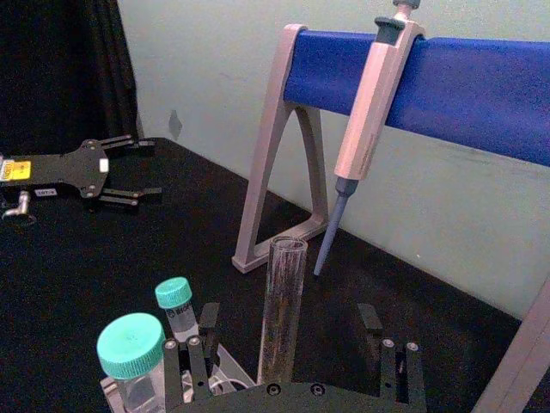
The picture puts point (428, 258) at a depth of 42.3cm.
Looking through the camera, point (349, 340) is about 33.2cm away.
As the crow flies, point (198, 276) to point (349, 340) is 18.8cm.
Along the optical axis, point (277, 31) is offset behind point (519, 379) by 27.0cm.
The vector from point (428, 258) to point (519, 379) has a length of 21.5cm.
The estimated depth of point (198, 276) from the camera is 41.0cm.
